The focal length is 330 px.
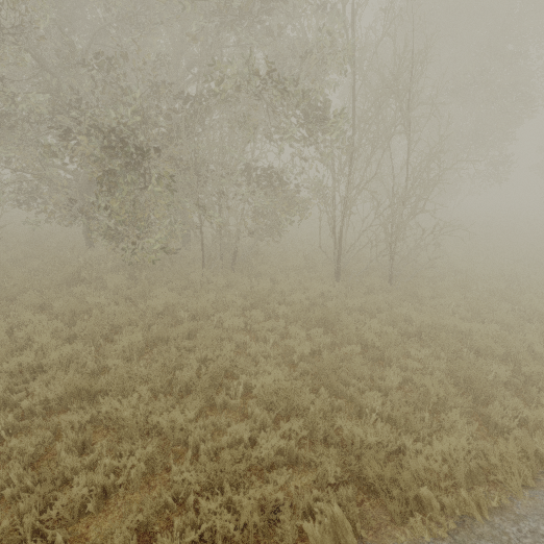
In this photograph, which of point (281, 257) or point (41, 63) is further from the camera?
point (281, 257)

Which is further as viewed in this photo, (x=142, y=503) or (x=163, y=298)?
(x=163, y=298)

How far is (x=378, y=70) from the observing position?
415 inches

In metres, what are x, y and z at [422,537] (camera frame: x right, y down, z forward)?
(1.65, 2.91, 3.62)

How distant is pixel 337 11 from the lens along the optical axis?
32.7ft

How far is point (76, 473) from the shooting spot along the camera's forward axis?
4.39 meters

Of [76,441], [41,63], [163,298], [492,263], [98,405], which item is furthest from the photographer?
[492,263]

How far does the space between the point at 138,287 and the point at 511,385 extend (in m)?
9.45

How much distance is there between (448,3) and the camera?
61.0 ft

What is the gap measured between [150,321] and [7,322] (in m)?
3.36

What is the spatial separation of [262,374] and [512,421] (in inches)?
167

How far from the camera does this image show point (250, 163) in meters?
12.5

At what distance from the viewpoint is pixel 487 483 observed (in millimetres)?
4542

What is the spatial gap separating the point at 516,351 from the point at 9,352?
10.7 metres

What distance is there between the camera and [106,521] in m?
3.93

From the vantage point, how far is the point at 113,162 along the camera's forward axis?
8.76 meters

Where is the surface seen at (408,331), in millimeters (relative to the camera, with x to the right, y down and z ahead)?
(3506, 1563, 8674)

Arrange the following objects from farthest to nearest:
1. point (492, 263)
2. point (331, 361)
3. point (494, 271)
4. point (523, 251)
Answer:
point (523, 251) > point (492, 263) > point (494, 271) > point (331, 361)

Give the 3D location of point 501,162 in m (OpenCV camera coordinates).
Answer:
(15.06, -7.18, 22.43)

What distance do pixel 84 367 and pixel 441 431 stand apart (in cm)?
664

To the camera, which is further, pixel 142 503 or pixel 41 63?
pixel 41 63

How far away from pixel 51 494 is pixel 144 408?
5.41ft
